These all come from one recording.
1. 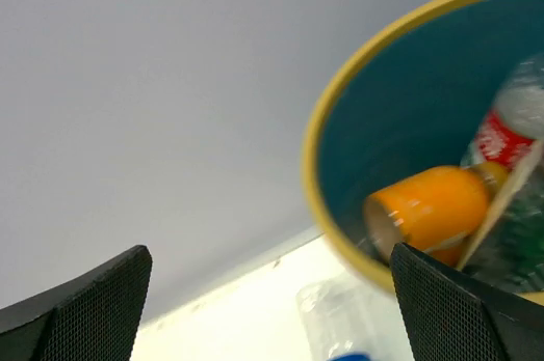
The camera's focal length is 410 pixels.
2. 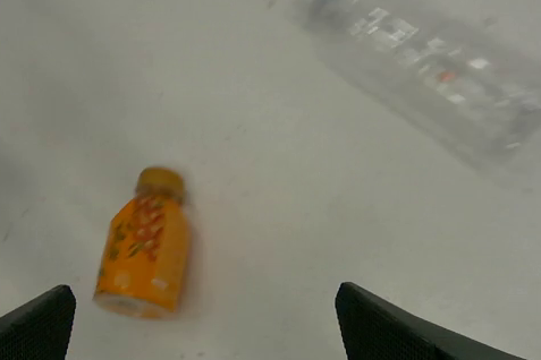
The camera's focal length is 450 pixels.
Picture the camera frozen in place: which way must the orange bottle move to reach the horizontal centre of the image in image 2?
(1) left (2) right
2

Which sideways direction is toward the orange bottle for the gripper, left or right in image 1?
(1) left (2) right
2

